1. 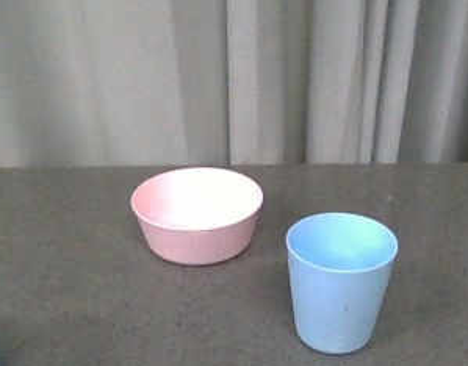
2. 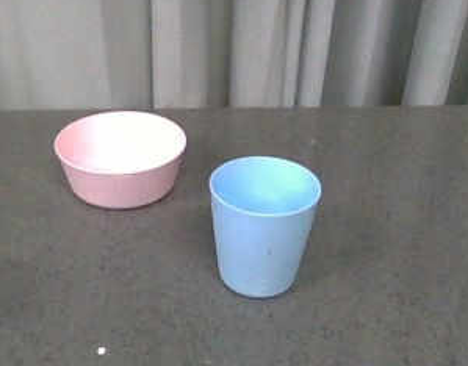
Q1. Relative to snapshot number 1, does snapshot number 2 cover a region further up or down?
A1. Down.

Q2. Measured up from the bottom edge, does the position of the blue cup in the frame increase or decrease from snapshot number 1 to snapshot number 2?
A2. Increase.

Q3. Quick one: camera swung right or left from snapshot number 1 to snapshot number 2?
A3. Right.

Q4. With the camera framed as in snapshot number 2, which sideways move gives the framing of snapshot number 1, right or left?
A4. Left.

